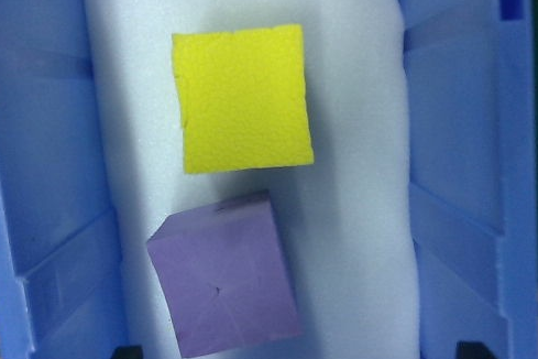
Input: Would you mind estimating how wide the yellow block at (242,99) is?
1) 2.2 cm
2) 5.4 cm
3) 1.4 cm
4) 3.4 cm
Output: 2)
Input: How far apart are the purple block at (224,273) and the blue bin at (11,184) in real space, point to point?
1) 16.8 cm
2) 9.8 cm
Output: 2)
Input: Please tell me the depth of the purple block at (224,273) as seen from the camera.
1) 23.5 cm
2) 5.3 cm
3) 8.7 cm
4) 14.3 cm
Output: 1)
